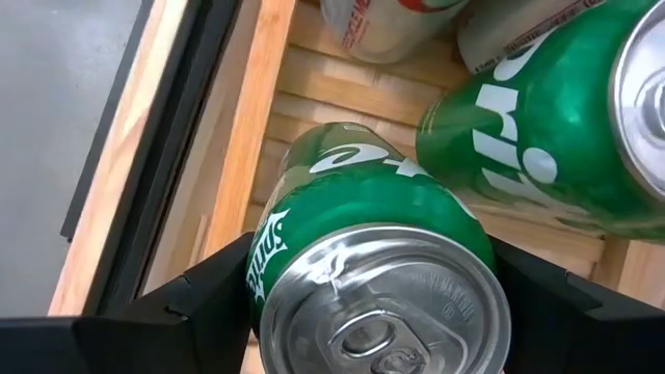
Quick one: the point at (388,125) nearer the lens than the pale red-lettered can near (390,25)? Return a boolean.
False
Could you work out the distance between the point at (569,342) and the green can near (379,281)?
3.7 centimeters.
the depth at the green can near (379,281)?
6.6 centimeters.
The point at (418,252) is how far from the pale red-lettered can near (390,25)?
11.2 centimeters.
